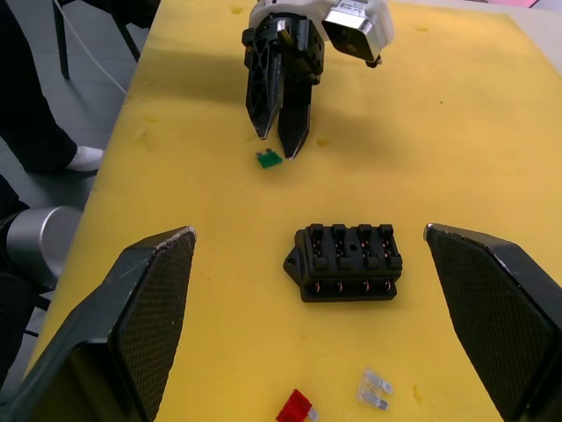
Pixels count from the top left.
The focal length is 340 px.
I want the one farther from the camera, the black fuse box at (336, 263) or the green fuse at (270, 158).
the green fuse

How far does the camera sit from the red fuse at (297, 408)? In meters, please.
~0.185 m

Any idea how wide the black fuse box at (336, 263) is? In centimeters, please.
~5.0 cm

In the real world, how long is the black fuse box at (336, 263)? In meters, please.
~0.077 m

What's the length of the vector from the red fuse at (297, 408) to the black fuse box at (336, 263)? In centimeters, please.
~8.5 cm

